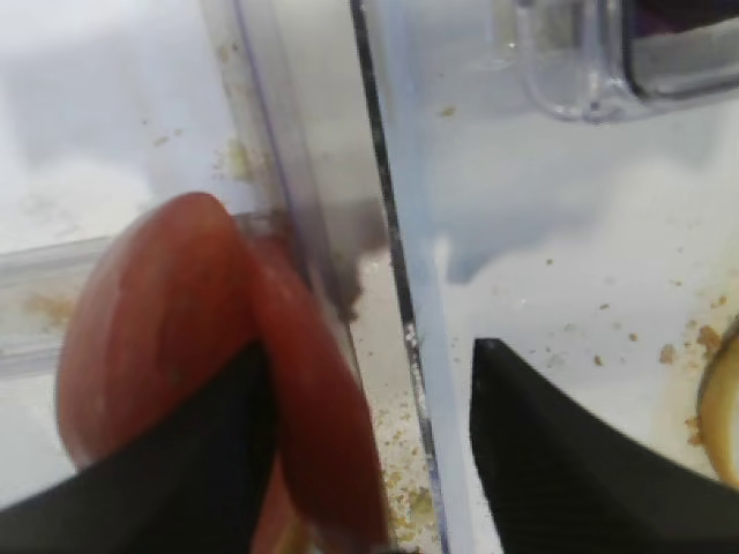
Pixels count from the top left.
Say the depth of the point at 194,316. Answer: The point at 194,316 sits about 0.102 metres away.
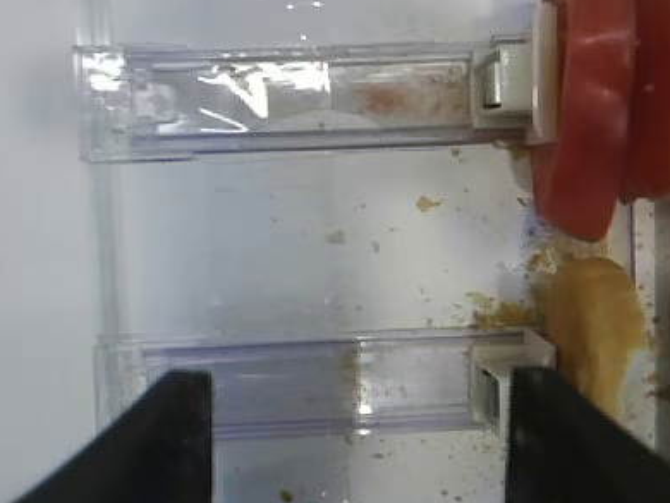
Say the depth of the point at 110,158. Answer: The point at 110,158 sits about 0.295 metres away.
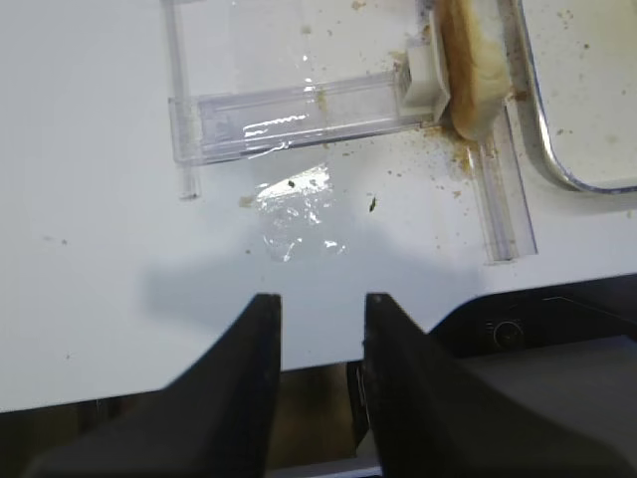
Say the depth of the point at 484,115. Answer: The point at 484,115 sits about 0.219 metres away.
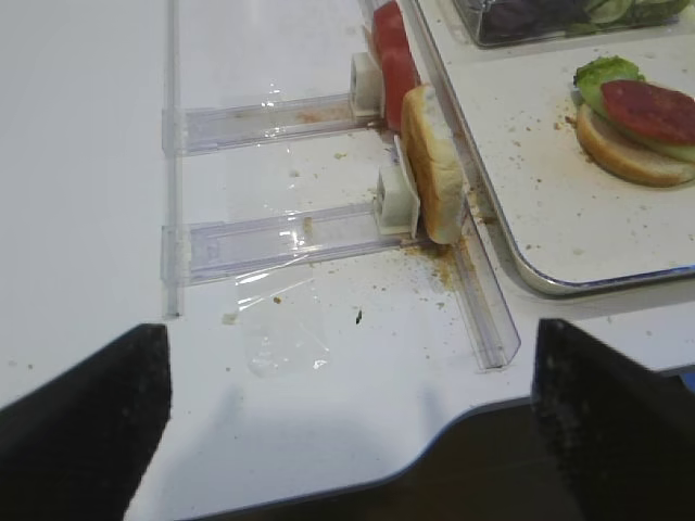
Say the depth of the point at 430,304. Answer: The point at 430,304 sits about 0.304 metres away.
